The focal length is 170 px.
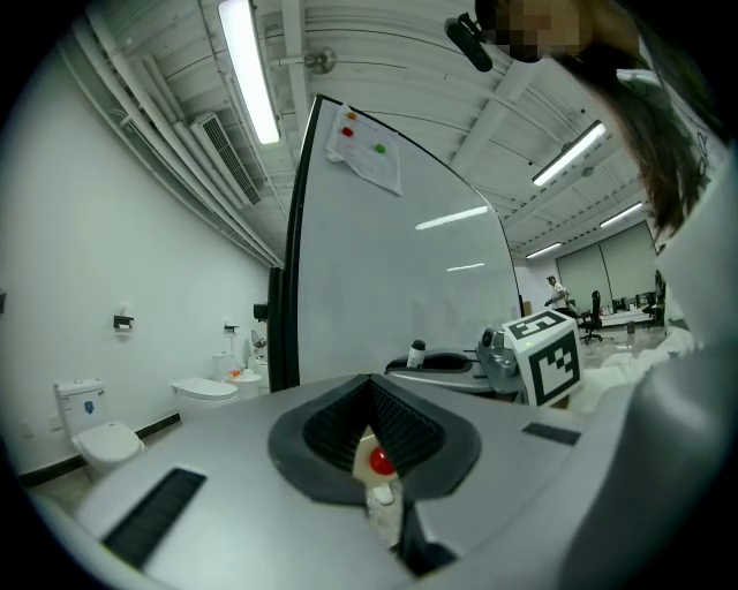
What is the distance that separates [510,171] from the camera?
164.9cm

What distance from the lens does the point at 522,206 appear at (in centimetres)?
231.9

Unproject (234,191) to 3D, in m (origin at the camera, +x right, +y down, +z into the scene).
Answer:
(-1.580, -1.191, 1.571)

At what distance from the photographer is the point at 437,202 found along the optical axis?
0.501 m

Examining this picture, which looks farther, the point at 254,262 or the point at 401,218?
the point at 254,262

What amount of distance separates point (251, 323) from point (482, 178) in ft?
14.581

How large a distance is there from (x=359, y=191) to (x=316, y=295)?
0.782 ft

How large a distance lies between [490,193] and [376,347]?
9.984ft

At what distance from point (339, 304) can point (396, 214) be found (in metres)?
0.253

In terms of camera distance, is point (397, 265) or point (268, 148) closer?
point (397, 265)

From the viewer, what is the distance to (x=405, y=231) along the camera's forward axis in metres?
0.386

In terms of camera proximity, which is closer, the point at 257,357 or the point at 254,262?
the point at 257,357

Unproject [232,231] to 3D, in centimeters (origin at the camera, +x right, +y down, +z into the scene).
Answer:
(-213.8, -97.1, 222.5)

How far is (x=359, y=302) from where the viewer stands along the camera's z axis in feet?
0.957

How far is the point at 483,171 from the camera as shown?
5.698ft

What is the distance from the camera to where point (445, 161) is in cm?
170.0

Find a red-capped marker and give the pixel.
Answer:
[379,462]

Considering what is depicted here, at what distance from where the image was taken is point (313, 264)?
259 mm
